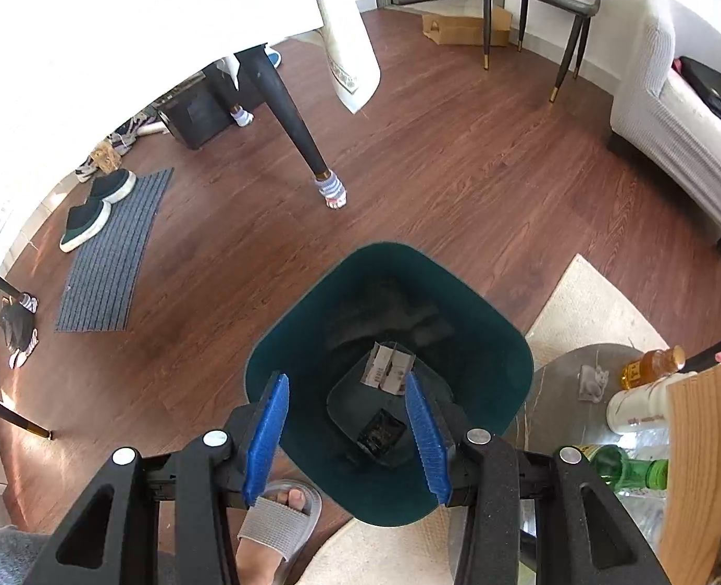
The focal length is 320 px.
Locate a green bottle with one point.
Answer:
(629,468)

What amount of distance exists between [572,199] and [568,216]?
6.8 centimetres

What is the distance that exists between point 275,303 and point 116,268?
547 mm

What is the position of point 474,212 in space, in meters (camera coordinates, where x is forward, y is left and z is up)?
(0.674, -0.259, 0.179)

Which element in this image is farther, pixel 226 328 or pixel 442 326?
pixel 226 328

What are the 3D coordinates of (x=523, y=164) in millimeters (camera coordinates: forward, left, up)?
(728, -439, 340)

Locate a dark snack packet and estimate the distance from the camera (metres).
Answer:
(381, 432), 0.478 metres

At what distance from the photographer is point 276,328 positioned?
0.296 m

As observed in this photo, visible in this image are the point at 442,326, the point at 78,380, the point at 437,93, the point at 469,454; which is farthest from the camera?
the point at 437,93

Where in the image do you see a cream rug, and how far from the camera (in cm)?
[592,296], 55.6 cm

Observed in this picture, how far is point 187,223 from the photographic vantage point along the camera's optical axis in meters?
0.755

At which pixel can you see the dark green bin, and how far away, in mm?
(306,338), 365 mm

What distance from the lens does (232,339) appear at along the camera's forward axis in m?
0.601

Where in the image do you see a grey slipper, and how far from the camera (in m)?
(280,510), 0.413 m

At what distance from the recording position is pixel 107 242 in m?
0.775

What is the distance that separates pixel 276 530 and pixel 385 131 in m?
0.953

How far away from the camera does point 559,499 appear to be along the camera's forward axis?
0.053 meters

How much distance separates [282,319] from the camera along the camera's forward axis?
0.295 m

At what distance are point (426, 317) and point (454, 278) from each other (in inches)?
5.09

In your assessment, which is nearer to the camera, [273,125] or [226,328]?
[226,328]

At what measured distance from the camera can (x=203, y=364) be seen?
585 mm

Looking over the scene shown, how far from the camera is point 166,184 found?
844 millimetres
